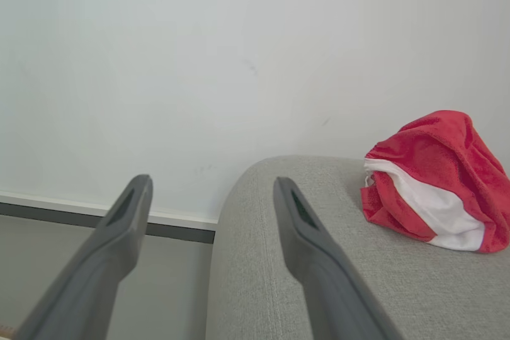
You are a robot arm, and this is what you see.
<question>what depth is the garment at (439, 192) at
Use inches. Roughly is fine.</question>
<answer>About 11 in.</answer>
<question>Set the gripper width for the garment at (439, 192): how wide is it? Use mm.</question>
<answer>About 124 mm.</answer>
